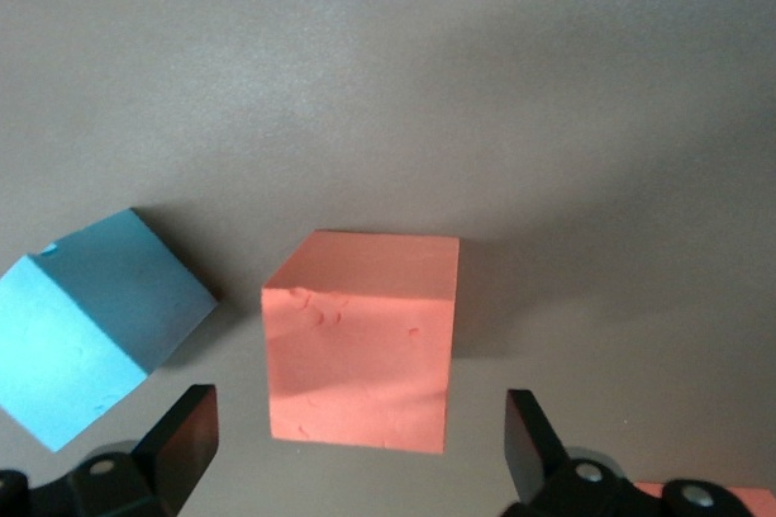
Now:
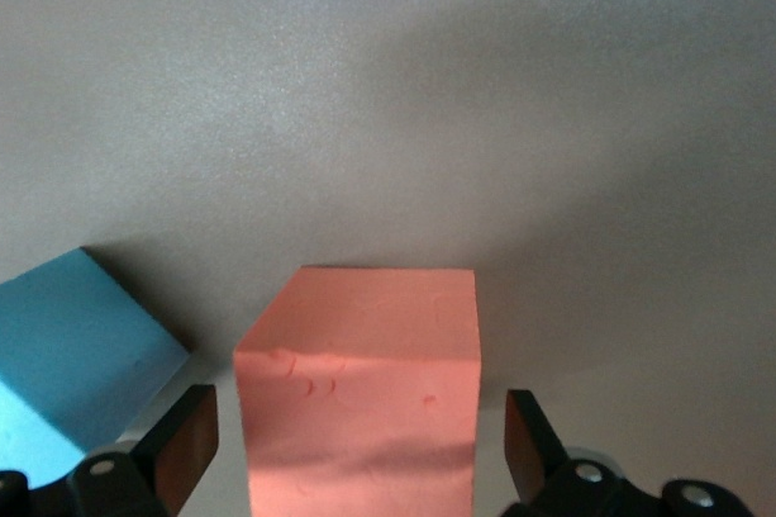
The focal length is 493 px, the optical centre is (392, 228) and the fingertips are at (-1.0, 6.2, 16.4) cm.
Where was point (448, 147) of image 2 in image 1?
[441, 133]
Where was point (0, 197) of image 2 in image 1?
[64, 163]
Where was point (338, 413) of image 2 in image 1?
[342, 339]
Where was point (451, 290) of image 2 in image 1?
[438, 251]
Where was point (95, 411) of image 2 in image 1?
[146, 338]
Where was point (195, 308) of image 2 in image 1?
[224, 263]
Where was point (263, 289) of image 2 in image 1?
[282, 249]
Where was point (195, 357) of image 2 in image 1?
[223, 305]
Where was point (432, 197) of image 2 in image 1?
[426, 175]
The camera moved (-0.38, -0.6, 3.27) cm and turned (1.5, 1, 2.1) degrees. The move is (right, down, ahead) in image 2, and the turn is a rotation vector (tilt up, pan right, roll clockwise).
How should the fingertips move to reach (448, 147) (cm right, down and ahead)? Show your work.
In image 1: (441, 133)
Lens distortion: small
With the camera's turn undone = (441, 133) rotated by (-1.5, -1, -2.1) degrees = (429, 145)
Shift in x = 429 - 448 = -19 px
Pixels from centre = 429 - 392 = 37 px
Depth = (focal length * move right - pixels from centre * move ahead) / shift = (493 * (-0.38) - 37 * 3.27) / (-19) = (-187.34 - 120.99) / (-19) = -308.33 / (-19) = 16.2 cm
Right of the camera = (x - centre x) * depth / focal length = (448 - 392) * 16.2 / 493 = 1.8 cm
Down from the camera = (y - centre y) * depth / focal length = (147 - 228) * 16.2 / 493 = -2.7 cm
Offset = (right, down, depth) - fingertips = (1.8, -2.7, 16.2) - (-1.0, 6.2, 16.4) = (2.8, -8.9, -0.2) cm
Between the fingers? no
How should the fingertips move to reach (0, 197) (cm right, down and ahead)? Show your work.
In image 1: (64, 163)
Lens distortion: small
With the camera's turn undone = (64, 163) rotated by (-1.5, -1, -2.1) degrees = (50, 188)
Shift in x = 50 - 0 = 50 px
Pixels from centre = 50 - 392 = -342 px
Depth = (focal length * move right - pixels from centre * move ahead) / shift = (493 * (-0.38) - (-342) * 3.27) / 50 = (-187.34 - (-1118.34)) / 50 = 931 / 50 = 18.6 cm
Right of the camera ≈ -15.0 cm
Down from the camera ≈ -1.2 cm
Offset = (right, down, depth) - fingertips = (-15.0, -1.2, 18.6) - (-1.0, 6.2, 16.4) = (-14.0, -7.4, 2.2) cm
Between the fingers? no
